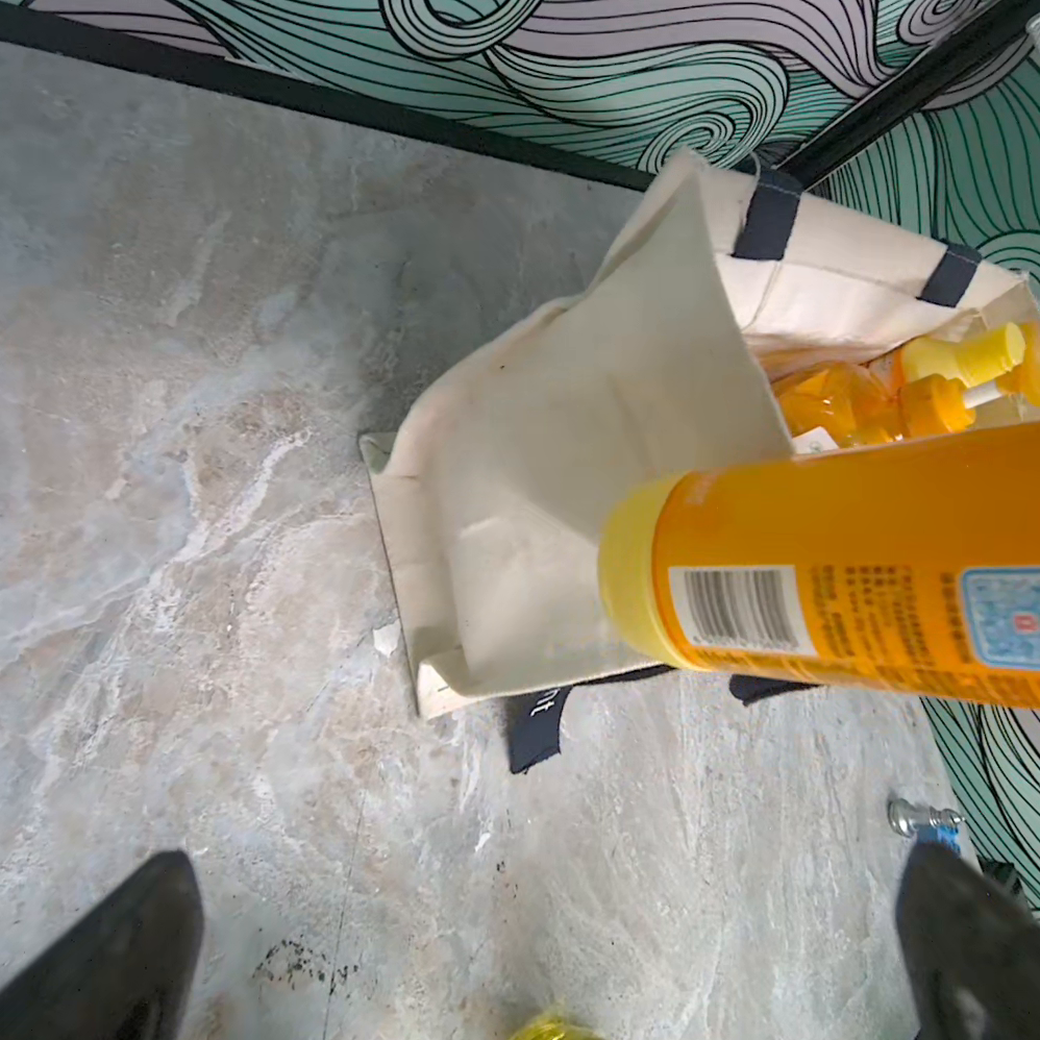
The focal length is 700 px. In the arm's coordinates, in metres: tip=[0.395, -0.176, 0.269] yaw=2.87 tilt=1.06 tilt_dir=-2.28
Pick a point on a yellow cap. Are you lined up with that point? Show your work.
Yellow cap: pixel (626, 577)
Going straight down, the gripper lands at: (157, 843)
Offset right in the image: about 0.054 m
Offset up in the image: about 0.057 m
Image right, in the arm's axes = (cos(yaw), sin(yaw)) = (cos(2.87), sin(2.87)) = (-0.963, 0.268)
Image up, in the arm's axes = (-sin(yaw), cos(yaw)) = (-0.268, -0.963)
Move = offset right * image right + offset up * image up = 0.054 * (-0.963, 0.268) + 0.057 * (-0.268, -0.963) = (-0.067, -0.040) m
Goal = tip + move = (0.395, -0.176) + (-0.067, -0.040) = (0.328, -0.216) m
Length of the move = sqrt((-0.067)^2 + (-0.040)^2) = 0.078 m
Lined up (within 0.02 m)? 0.078 >= 0.02, so no
